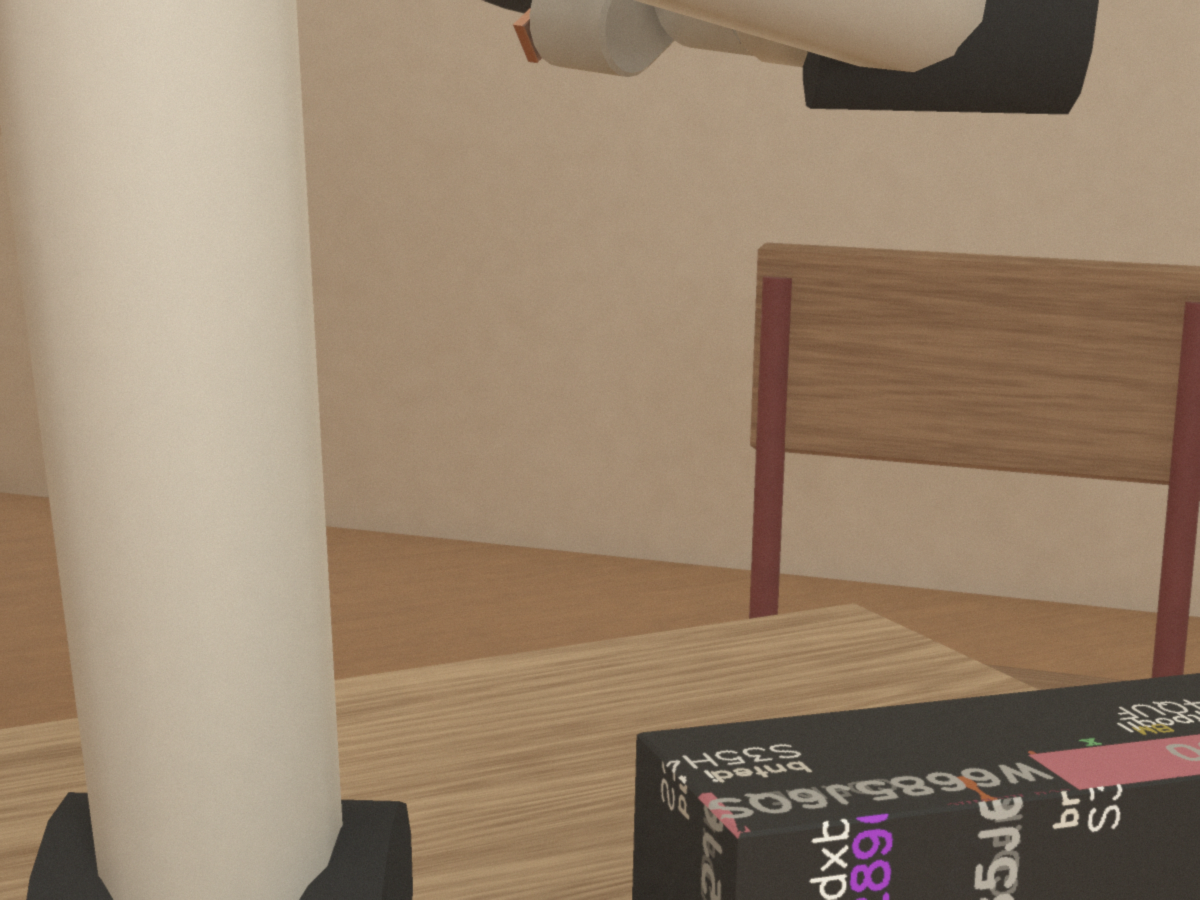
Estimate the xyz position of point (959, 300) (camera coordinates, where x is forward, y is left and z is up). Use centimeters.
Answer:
(173.3, -32.8, 13.6)

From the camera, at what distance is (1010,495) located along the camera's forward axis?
3.58m

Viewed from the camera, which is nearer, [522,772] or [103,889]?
[103,889]

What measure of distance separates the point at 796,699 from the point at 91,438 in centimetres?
63.3

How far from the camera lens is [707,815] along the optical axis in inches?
15.11

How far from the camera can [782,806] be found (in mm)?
383

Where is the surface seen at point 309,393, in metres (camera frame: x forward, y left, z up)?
(0.430, 0.066, 0.013)

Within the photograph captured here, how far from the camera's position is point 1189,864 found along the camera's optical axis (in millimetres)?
408

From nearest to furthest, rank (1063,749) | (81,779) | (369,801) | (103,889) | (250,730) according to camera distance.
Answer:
1. (1063,749)
2. (250,730)
3. (103,889)
4. (369,801)
5. (81,779)

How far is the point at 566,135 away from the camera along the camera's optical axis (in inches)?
145.09

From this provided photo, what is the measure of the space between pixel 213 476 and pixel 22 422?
3.95 meters

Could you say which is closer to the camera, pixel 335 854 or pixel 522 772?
pixel 335 854

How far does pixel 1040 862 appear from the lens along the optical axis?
15.53 inches

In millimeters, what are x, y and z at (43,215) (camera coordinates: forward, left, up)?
(388, 114, 48)

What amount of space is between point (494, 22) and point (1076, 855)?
3.42 m

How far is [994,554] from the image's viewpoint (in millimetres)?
3607

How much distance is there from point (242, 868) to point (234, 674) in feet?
0.18

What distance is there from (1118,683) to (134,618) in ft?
0.77

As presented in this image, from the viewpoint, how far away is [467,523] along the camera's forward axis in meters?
3.92

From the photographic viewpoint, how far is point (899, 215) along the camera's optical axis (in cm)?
352.9

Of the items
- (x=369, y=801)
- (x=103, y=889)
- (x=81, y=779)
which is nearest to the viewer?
(x=103, y=889)

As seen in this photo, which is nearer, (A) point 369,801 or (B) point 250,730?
(B) point 250,730

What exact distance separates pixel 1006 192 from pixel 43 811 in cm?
288.1
